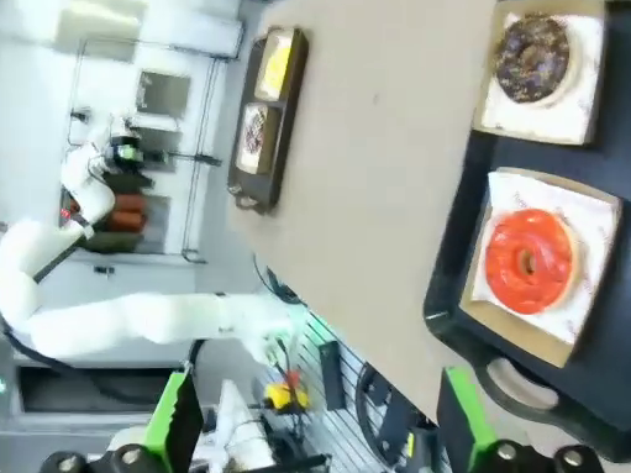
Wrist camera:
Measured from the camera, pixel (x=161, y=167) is 404 centimeters away.
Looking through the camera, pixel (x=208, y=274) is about 415 centimeters away.
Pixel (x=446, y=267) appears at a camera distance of 47 centimeters.
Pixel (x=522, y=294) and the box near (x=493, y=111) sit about 18 centimeters from each other.
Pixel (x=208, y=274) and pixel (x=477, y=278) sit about 393 centimeters from each other.
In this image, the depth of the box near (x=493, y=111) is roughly 41 centimeters.
